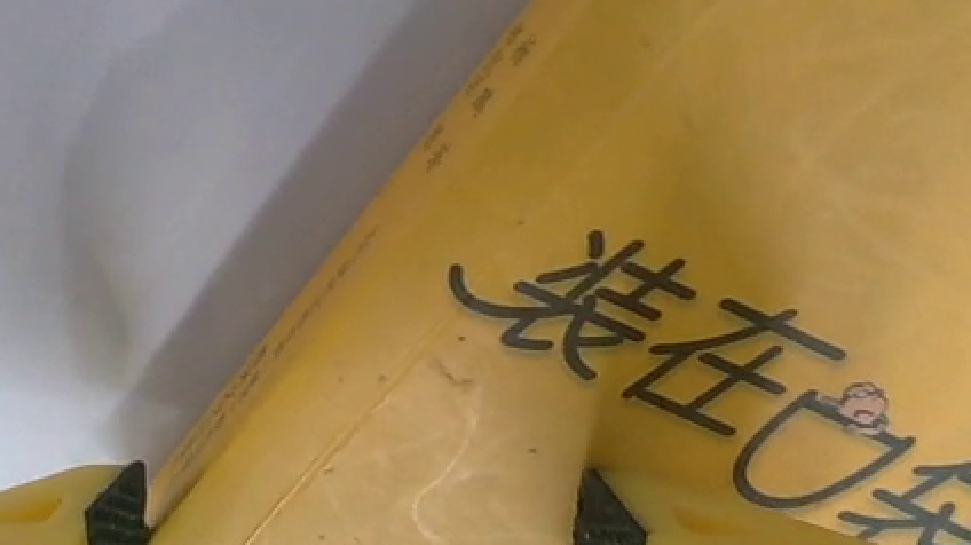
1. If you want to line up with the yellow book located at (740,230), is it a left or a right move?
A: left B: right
B: right
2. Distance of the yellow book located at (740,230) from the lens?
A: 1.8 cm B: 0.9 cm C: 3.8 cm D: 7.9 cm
D: 7.9 cm
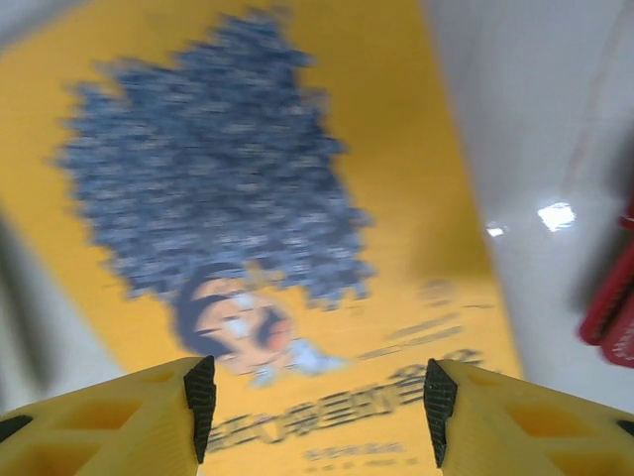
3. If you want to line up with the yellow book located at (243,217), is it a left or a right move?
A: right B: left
B: left
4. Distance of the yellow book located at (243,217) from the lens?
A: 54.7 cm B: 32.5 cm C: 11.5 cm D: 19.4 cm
C: 11.5 cm
